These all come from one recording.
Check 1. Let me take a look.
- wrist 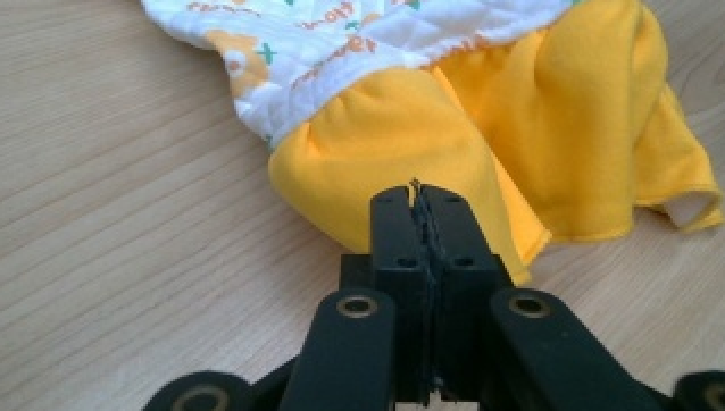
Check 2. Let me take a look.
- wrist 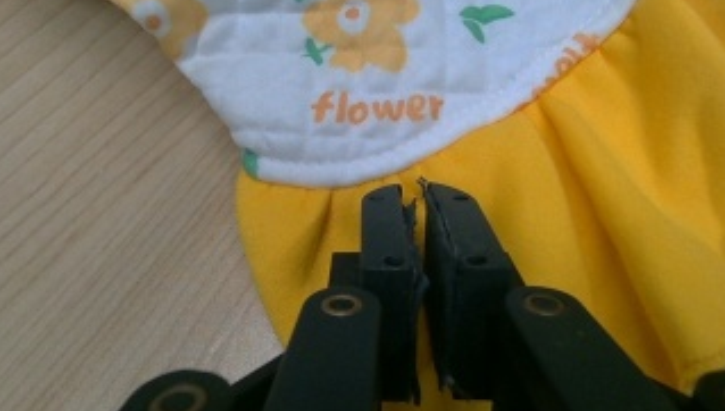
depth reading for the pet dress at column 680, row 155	0.120 meters
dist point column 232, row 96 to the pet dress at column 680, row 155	0.111 meters
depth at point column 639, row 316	0.109 meters
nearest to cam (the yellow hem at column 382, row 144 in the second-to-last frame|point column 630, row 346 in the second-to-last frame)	The yellow hem at column 382, row 144 in the second-to-last frame
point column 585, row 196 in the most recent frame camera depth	0.119 meters
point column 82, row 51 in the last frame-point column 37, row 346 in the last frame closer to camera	Point column 37, row 346 in the last frame
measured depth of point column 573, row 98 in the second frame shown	0.125 meters
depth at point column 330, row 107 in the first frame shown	0.139 meters
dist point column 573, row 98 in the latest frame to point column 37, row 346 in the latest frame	0.145 meters
